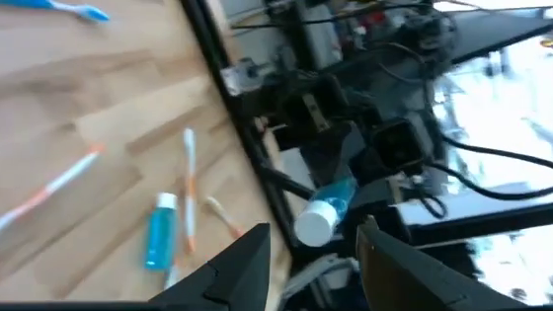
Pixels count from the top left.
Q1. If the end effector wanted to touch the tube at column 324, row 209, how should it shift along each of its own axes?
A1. right: 0.5 inches, down: 1.0 inches, forward: 3.0 inches

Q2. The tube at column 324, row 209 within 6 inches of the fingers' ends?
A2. yes

